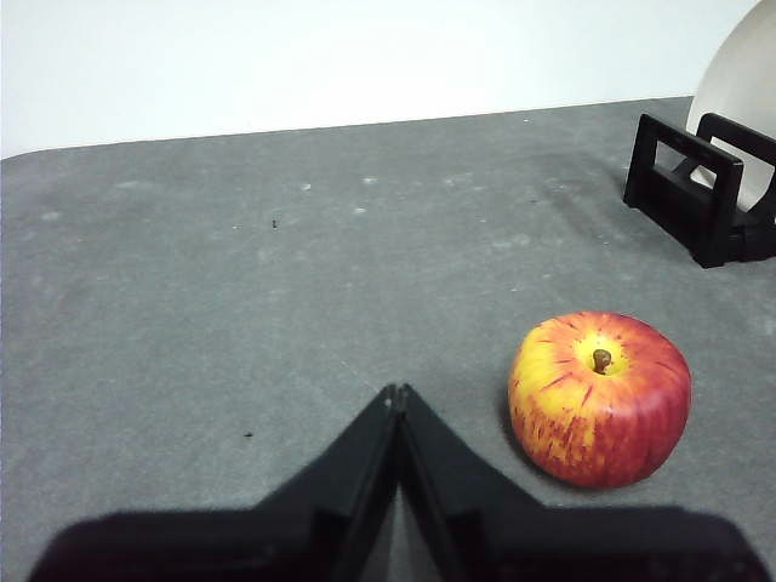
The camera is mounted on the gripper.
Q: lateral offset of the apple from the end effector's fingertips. 0.077 meters to the right
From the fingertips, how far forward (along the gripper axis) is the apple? approximately 0.079 meters
